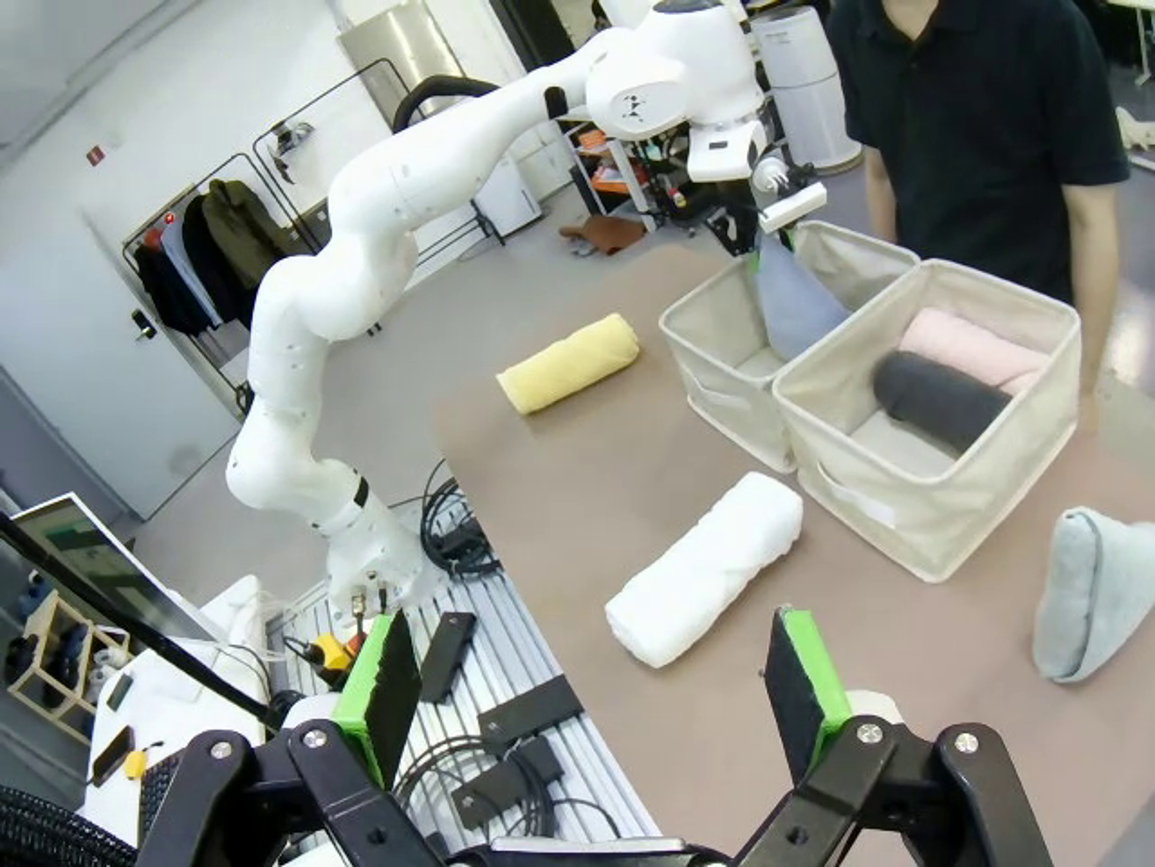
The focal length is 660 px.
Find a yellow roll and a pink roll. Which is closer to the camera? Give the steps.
Yellow roll: pixel (569, 362), depth ≈ 96.9 cm
Pink roll: pixel (970, 345), depth ≈ 63.5 cm
Depths: 63.5 < 96.9
Closer: pink roll
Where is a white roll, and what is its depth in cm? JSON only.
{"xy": [704, 566], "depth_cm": 60.9}
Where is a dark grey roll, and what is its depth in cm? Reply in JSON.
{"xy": [937, 400], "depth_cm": 62.0}
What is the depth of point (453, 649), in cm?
92.8
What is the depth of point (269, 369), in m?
0.783
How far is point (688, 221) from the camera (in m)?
3.150
